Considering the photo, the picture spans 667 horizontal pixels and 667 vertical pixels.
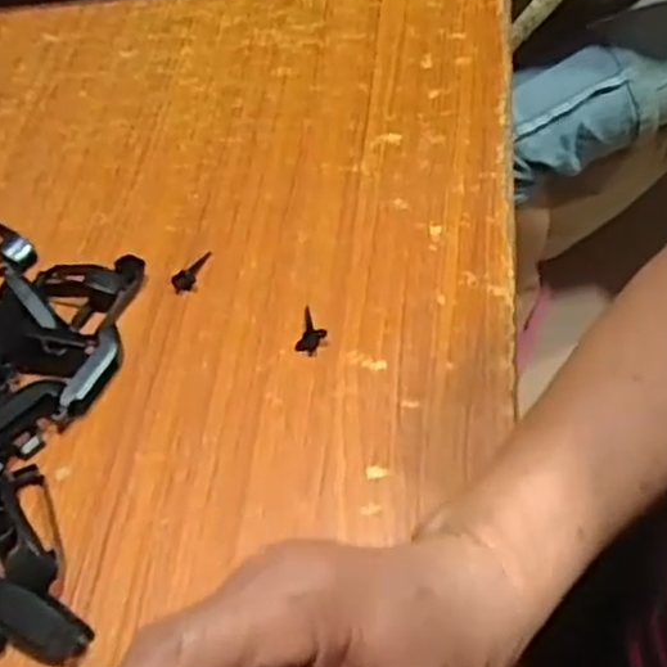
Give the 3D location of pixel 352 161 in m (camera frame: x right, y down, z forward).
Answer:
(0.012, -0.103, 0.508)

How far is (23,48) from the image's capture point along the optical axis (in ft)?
1.938

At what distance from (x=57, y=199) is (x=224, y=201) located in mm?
100

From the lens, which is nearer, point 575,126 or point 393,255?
point 393,255

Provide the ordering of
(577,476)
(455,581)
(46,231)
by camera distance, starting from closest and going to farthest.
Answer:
(455,581)
(577,476)
(46,231)

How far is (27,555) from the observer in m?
0.373

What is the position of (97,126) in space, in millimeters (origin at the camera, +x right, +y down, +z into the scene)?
(-152, -133, 541)

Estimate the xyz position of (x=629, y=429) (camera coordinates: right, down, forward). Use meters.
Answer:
(0.108, 0.034, 0.321)

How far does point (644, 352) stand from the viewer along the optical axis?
339mm

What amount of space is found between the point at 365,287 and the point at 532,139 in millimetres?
364

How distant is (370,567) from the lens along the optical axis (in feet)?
0.870

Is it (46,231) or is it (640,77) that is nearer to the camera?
(46,231)

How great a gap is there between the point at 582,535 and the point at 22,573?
0.226 meters

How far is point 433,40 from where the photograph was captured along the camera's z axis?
21.85 inches

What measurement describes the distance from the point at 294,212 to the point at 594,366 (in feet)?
0.683

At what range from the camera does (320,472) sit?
1.321ft

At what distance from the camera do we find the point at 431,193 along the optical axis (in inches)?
19.27

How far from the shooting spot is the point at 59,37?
596mm

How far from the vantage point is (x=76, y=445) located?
16.69 inches

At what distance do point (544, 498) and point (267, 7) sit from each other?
424 mm

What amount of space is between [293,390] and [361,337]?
4.5cm

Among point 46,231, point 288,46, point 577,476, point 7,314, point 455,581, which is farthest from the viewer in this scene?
point 288,46

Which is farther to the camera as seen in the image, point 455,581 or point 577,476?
point 577,476
